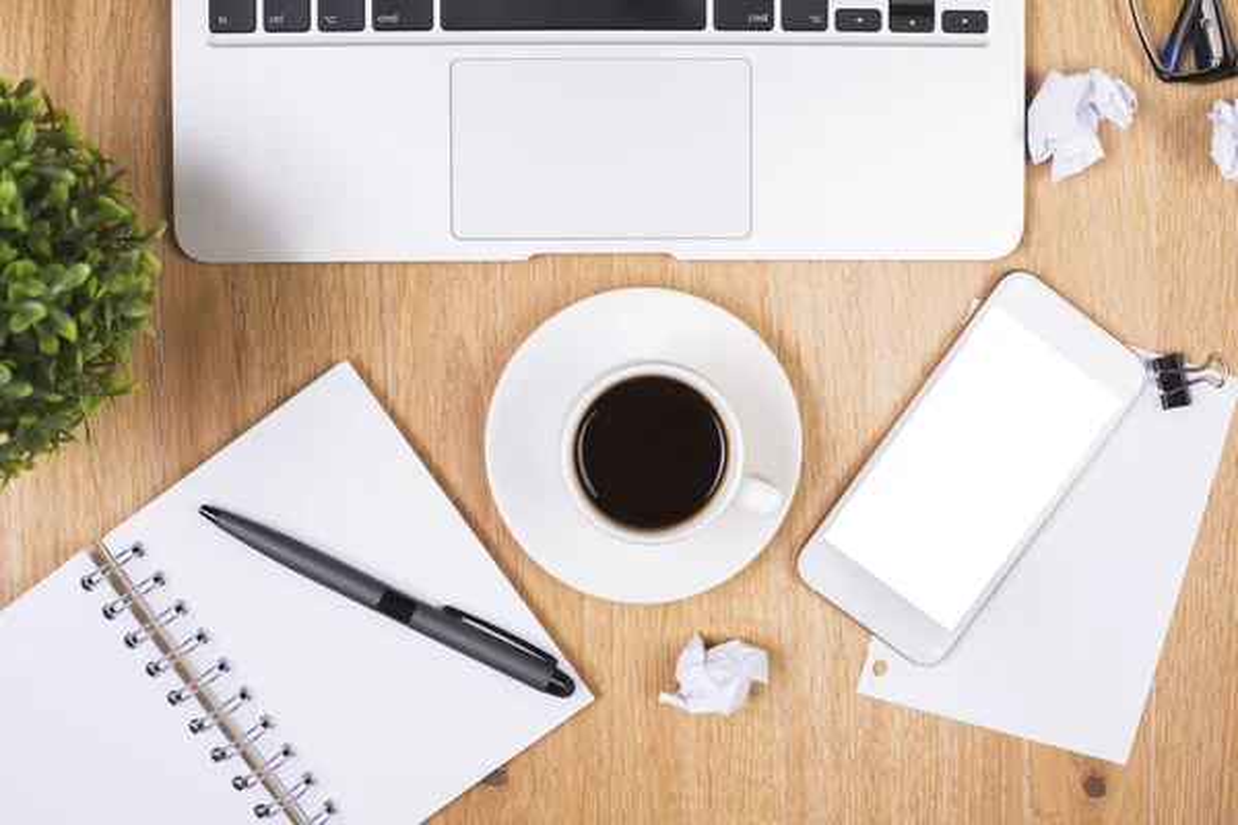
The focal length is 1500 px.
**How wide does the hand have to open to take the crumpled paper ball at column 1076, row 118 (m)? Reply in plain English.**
To grasp the crumpled paper ball at column 1076, row 118, the gripper must open about 0.04 metres.

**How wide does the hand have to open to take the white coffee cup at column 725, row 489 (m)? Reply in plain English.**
To grasp the white coffee cup at column 725, row 489, the gripper must open about 0.06 metres.

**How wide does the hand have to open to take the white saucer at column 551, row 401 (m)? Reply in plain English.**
To grasp the white saucer at column 551, row 401, the gripper must open about 0.11 metres.

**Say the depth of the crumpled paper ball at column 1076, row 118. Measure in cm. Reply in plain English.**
In this image, the depth of the crumpled paper ball at column 1076, row 118 is roughly 54 centimetres.

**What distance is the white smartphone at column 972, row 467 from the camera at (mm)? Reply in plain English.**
The white smartphone at column 972, row 467 lies at roughly 557 millimetres from the camera.

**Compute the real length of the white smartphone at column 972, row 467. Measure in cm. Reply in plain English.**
Physically, the white smartphone at column 972, row 467 is about 14 centimetres in length.

